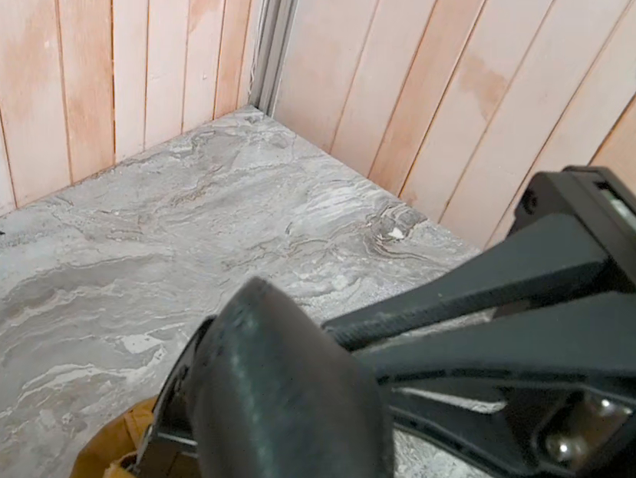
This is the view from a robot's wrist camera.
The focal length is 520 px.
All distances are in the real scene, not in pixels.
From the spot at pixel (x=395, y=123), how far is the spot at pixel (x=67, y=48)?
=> 43.2 centimetres
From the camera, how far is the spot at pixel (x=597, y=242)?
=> 15.0 centimetres
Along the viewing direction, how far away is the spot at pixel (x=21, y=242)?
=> 49.0 centimetres
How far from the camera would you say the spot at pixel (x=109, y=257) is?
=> 51.0 centimetres
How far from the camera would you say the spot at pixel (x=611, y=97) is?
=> 59.5 centimetres
